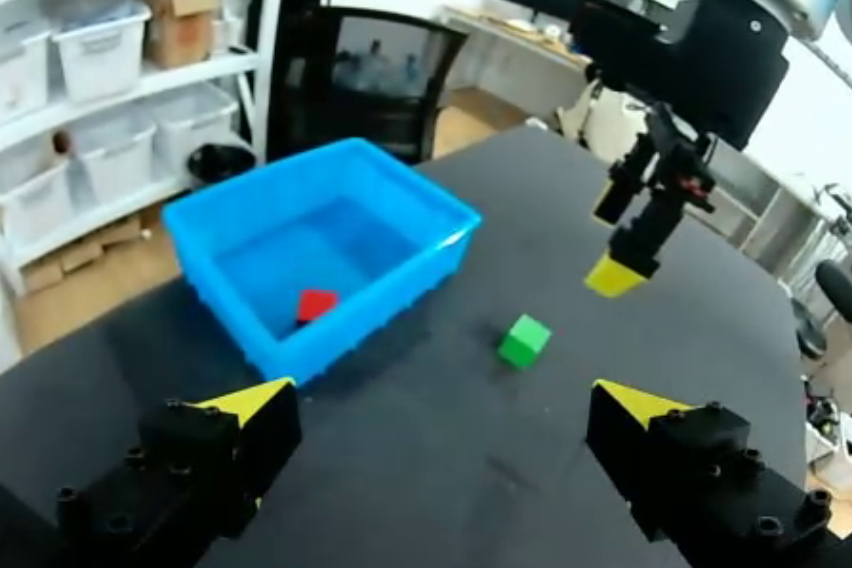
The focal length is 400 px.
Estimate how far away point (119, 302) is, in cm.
95.9
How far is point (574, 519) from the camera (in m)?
0.232
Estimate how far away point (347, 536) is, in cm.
19.1
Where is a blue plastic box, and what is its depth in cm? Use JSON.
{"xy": [262, 229], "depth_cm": 36.2}
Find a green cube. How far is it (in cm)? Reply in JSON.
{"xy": [527, 340], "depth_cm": 32.5}
